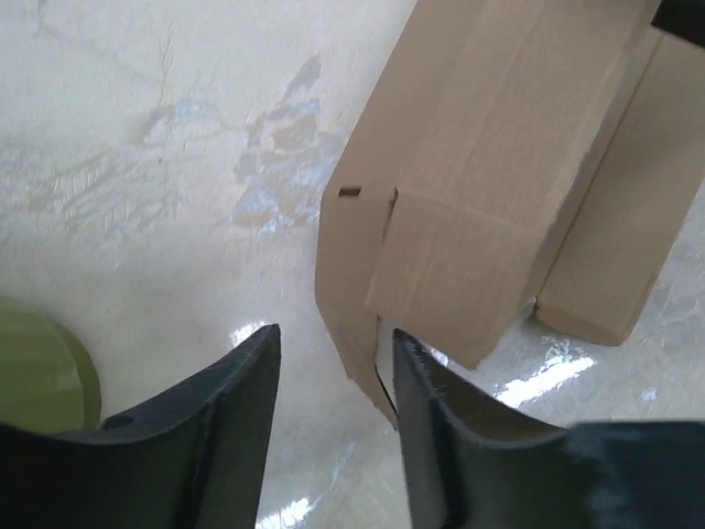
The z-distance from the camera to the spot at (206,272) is 24.8 cm.
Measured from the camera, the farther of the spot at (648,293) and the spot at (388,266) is the spot at (648,293).
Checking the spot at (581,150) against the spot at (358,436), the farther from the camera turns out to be the spot at (358,436).
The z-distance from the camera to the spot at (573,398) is 22.9 cm.
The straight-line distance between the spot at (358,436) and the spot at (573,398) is 11.7 cm.
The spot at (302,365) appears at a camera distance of 23.7 cm.
